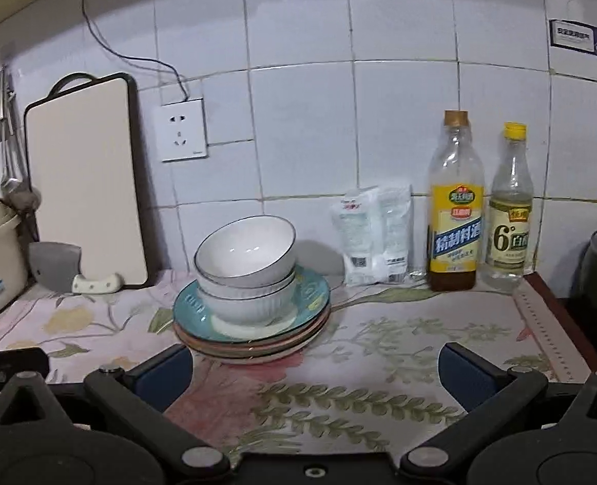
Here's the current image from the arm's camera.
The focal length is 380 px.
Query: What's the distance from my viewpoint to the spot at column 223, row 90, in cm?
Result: Estimated at 54.4 cm.
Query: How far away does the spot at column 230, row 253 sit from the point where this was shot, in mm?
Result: Depth: 461 mm.
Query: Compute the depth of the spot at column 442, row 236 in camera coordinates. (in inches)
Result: Estimated at 20.1 in.
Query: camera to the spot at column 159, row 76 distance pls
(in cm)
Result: 54.7 cm, roughly.
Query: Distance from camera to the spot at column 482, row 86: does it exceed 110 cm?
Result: no
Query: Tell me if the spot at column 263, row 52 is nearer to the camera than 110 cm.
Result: yes
